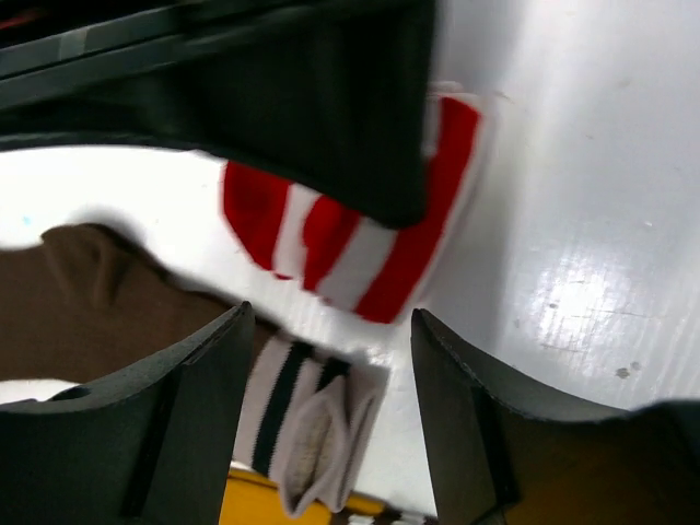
Suppose a fan blew on the dark brown sock at (91,305) from the side that faces away from the centre of the picture. Which way would it get pushed, left or right? Answer: right
Would the dark brown sock at (91,305) have to move leftward in the picture to reach its centre? Answer: no
